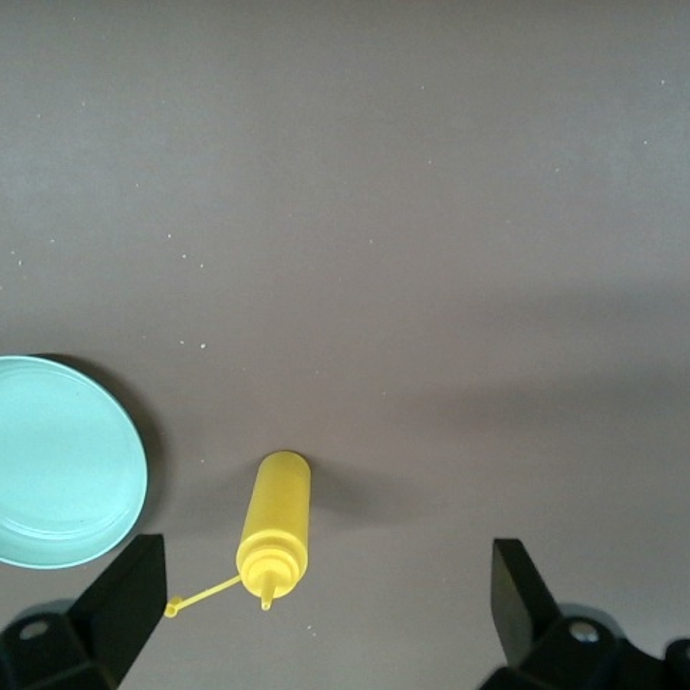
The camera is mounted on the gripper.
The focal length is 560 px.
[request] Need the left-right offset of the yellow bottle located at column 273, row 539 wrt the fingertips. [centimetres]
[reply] left: 5.1
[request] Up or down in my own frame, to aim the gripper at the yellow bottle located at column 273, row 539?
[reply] down
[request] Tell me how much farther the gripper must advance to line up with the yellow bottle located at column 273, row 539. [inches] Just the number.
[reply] 7.5
